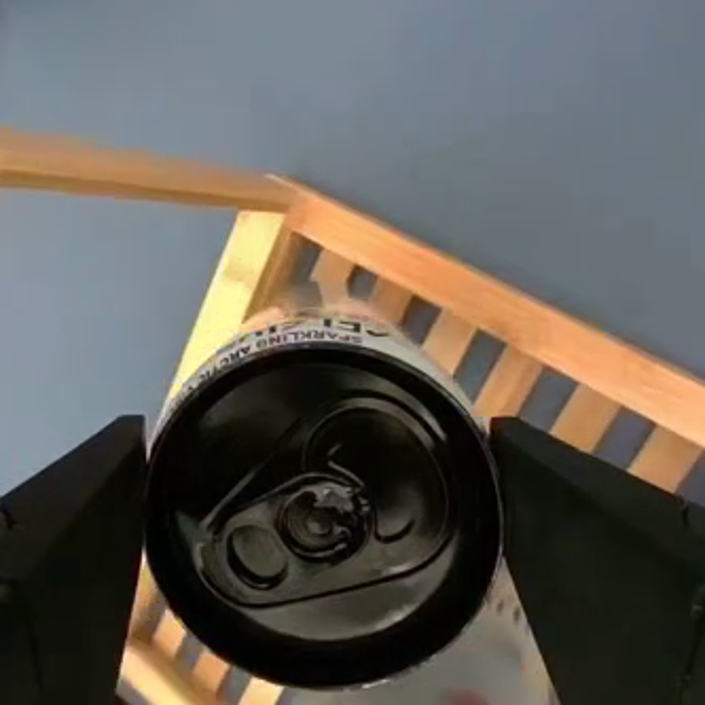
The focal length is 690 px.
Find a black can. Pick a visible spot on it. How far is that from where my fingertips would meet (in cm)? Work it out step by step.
Where the fingertips would meet: pixel (319, 450), depth ≈ 11.0 cm
Black can: pixel (322, 492), depth ≈ 9.7 cm
Forward = object depth - fingertip depth = 9.7 - 11.0 = -1.3 cm
Right of the fingertips ≈ -0.1 cm
Down from the fingertips ≈ 0.4 cm
Total distance = sqrt(forward^2 + right^2 + down^2) = sqrt((-1.3)^2 + (-0.1)^2 + 0.4^2) = 1.4 cm
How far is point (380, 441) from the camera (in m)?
0.097
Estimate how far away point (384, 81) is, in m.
0.264
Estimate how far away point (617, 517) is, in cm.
7.3
